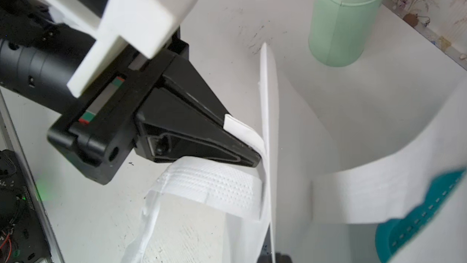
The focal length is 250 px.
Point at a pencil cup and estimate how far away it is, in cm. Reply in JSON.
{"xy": [345, 10], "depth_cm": 34.8}
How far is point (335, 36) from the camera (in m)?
0.397
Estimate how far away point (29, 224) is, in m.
0.389
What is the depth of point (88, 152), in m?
0.125
